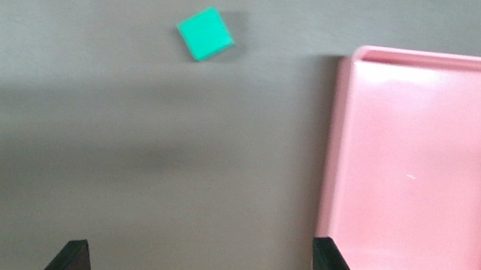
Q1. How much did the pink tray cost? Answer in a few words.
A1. Can't tell from the photo.

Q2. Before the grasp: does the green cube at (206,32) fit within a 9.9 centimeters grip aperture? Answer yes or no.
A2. yes

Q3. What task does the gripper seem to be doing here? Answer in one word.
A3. Sorting

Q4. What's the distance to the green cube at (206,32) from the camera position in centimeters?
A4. About 44.2 centimeters from the camera.

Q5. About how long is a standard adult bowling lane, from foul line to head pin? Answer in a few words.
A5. About 18 metres (60 feet).

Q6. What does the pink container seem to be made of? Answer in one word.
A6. Plastic

